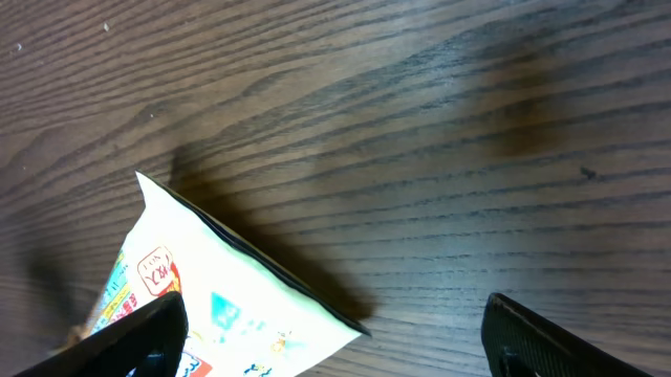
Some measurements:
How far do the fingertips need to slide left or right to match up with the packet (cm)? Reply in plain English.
The side-to-side move that centers the gripper on the packet is 3.3 cm left.
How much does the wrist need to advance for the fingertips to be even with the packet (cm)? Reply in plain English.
Measured along the approach axis, the fingertips are short of the packet by 5.4 cm.
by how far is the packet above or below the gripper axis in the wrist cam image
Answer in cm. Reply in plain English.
The TCP, moving up or down in the tool frame to center on the packet, needs to go 6.6 cm down.
